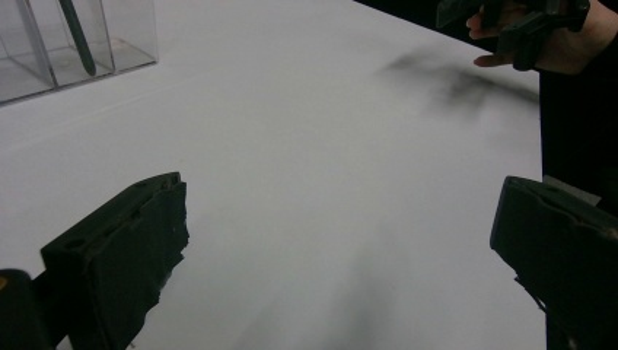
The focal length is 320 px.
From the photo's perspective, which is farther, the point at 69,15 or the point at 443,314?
the point at 69,15

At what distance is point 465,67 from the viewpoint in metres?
0.442

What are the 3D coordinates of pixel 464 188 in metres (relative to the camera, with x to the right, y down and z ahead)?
(0.114, 0.010, 0.231)

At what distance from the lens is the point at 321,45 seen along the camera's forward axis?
384 mm

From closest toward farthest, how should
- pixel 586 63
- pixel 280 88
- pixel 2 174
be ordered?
pixel 2 174 → pixel 280 88 → pixel 586 63

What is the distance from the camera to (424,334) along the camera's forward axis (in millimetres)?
143

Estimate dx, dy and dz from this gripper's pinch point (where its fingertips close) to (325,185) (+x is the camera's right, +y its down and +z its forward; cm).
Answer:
(0.1, -0.1, 8.8)

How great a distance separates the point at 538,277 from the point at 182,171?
0.171 metres

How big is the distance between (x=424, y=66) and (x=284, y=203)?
0.320 m

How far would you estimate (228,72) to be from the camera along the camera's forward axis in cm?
28.7

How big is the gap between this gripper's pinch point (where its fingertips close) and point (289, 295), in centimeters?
5.8

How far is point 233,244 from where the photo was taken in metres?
0.156

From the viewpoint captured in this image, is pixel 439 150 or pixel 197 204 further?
pixel 439 150

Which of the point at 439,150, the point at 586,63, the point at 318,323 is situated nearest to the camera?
the point at 318,323

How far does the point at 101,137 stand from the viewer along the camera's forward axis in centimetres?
19.1

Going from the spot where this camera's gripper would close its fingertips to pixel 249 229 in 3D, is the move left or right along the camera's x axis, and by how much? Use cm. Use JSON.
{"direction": "left", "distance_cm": 4.0}

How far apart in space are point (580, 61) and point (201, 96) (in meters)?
0.406

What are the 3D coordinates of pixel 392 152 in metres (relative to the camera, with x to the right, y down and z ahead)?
(0.065, -0.018, 0.246)

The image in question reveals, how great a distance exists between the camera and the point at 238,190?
0.183 metres

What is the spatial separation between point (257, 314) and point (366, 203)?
0.096 m

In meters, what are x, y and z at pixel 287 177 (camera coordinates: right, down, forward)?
(-0.013, 0.001, 0.200)

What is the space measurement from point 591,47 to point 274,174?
37.7 centimetres

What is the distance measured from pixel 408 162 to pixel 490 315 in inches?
4.59

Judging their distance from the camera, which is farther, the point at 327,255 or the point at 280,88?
the point at 280,88

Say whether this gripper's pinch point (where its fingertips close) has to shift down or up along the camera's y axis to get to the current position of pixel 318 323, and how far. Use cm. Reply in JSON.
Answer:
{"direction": "down", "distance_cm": 5.6}

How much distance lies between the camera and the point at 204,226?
0.160m

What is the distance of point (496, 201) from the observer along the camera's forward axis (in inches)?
8.95
